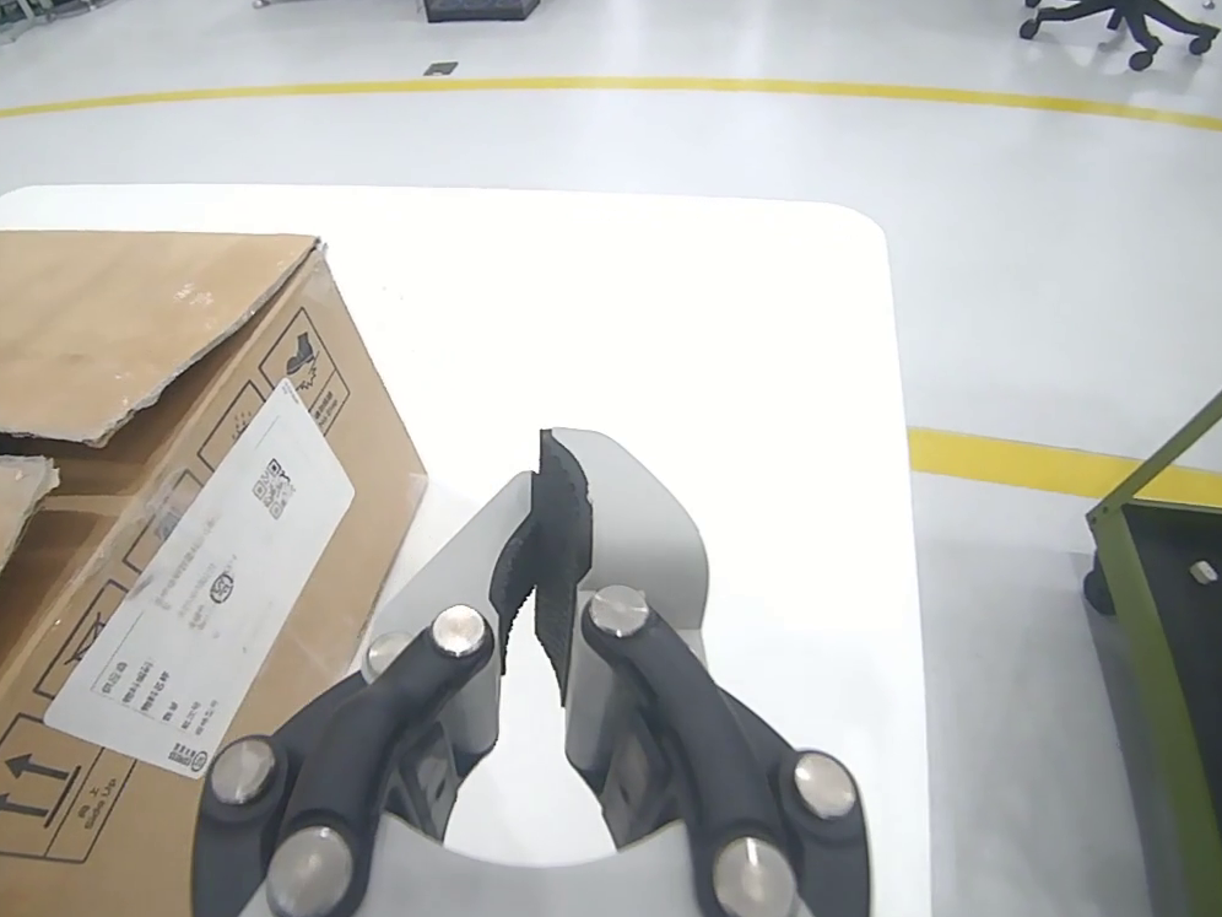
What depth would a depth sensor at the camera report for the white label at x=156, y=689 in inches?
7.5 inches
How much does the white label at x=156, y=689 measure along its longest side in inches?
5.2 inches
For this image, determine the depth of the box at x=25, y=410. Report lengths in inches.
6.8 inches
